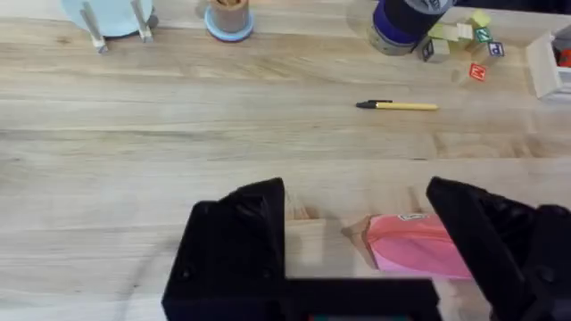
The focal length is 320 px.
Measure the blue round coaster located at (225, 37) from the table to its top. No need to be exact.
2 centimeters
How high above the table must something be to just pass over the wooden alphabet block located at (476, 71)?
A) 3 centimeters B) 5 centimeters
A) 3 centimeters
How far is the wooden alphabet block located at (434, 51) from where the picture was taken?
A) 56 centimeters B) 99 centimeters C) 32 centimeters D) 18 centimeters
A) 56 centimeters
